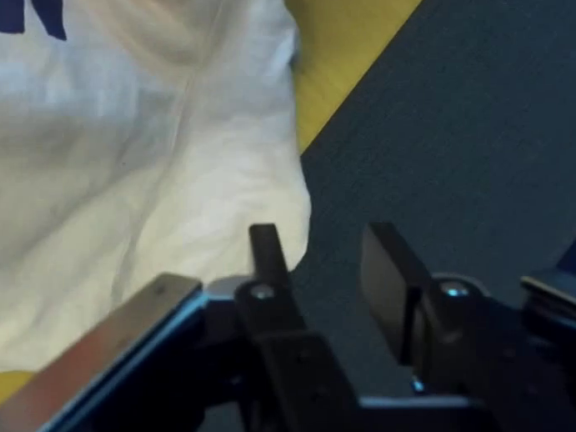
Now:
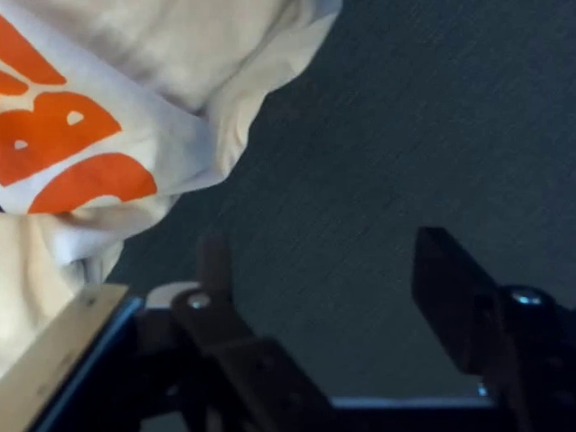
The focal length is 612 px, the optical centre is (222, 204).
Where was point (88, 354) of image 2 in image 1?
on the gripper
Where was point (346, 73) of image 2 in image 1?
hidden
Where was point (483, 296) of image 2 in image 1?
on the gripper
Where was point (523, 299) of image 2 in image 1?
on the gripper
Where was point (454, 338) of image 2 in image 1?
on the gripper
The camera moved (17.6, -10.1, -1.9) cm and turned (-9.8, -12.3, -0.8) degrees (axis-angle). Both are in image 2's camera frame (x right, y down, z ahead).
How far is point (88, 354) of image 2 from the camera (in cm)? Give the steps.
Match in image 1: it moves with the camera, so can't triangulate
Estimated depth ≈ 10.5 cm
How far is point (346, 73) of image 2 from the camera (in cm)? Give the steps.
Match in image 1: hidden, so can't triangulate
Estimated depth ≈ 98.9 cm
